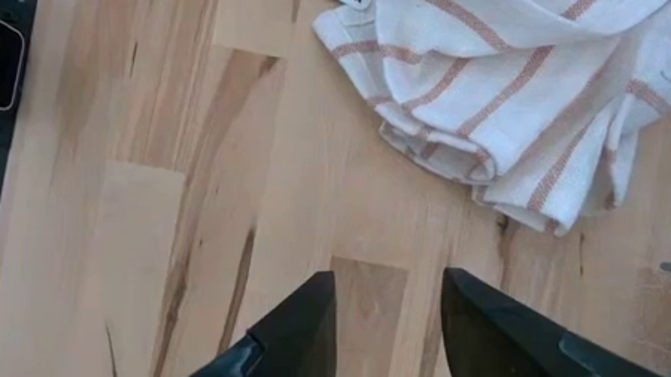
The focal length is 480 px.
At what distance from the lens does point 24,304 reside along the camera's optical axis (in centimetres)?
26.4

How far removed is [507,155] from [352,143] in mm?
87

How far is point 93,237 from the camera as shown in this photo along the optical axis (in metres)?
0.27

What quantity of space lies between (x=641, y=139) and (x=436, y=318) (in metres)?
0.16

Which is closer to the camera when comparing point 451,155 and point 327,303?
point 327,303

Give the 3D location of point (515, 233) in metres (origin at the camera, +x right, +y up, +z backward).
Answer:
(0.102, -0.026, -0.272)

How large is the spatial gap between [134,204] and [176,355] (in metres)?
0.09

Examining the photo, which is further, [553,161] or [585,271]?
[585,271]

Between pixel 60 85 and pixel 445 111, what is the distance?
20.8 cm

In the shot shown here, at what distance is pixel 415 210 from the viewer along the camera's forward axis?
0.27 metres

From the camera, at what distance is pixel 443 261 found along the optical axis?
0.888 feet

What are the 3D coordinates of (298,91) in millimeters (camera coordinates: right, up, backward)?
(-20, 53, -273)

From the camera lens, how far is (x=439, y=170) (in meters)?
0.26

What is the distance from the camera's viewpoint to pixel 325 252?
26.9 centimetres

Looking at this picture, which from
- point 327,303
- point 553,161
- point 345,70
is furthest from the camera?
point 345,70

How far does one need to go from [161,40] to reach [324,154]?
10.9 centimetres

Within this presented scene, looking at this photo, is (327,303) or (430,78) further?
(430,78)

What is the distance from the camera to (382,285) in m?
0.27

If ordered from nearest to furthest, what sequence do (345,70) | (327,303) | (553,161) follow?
(327,303)
(553,161)
(345,70)

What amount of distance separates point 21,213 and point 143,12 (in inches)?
5.10

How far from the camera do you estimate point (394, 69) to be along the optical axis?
0.25m

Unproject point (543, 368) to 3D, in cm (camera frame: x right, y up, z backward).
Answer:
(2.7, -2.3, -6.1)

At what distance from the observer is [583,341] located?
69 millimetres
